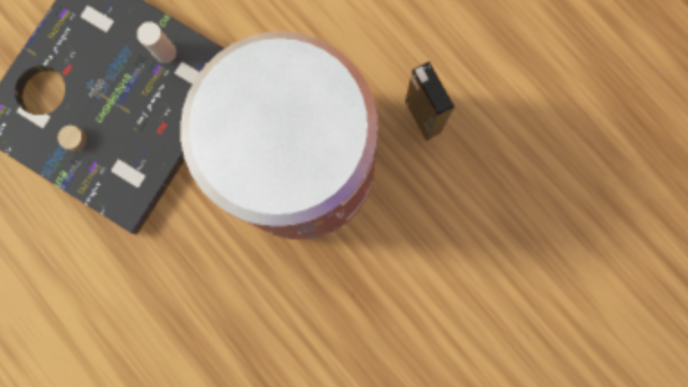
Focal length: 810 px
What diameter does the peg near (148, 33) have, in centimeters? 1
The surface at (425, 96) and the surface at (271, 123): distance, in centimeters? 8
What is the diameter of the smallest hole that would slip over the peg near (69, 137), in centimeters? 1
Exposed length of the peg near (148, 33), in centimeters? 3
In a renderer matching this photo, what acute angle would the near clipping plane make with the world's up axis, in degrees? 84
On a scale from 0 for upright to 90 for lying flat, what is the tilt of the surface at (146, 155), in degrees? 90
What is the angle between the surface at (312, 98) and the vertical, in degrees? 90
